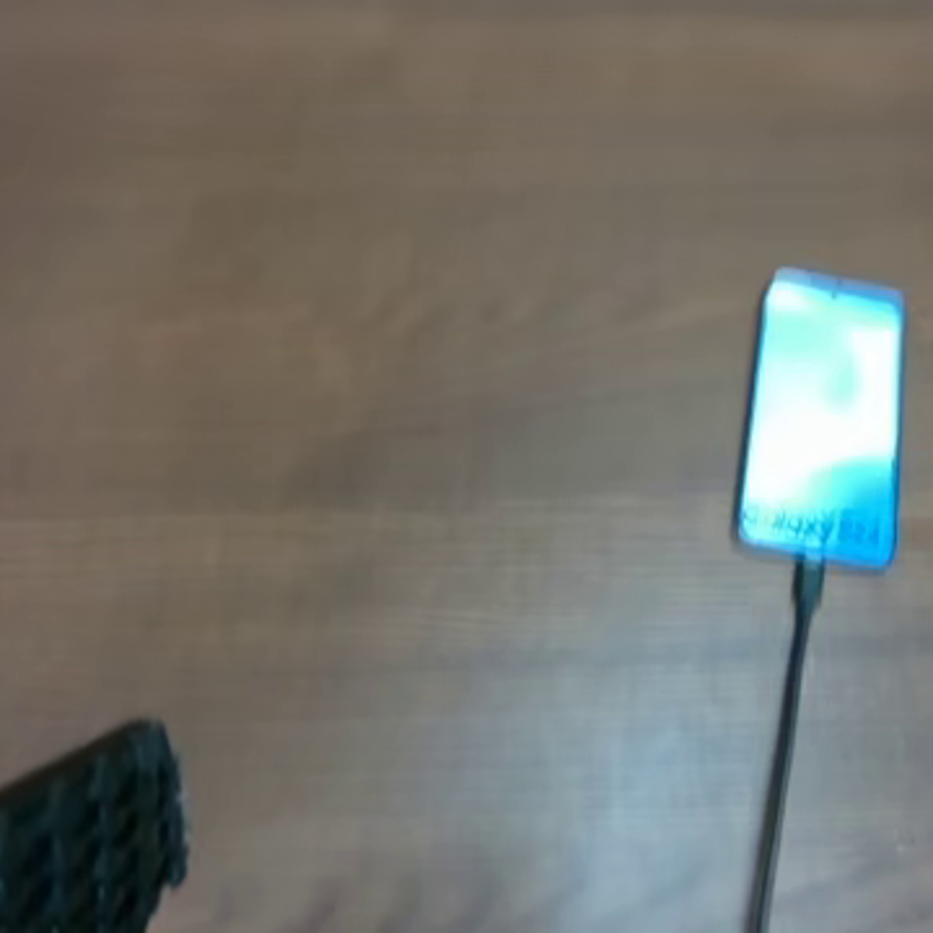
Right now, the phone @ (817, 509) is 0.325 meters from the gripper tips.
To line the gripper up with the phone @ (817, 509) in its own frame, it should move 0.110 meters right and 0.121 meters down.
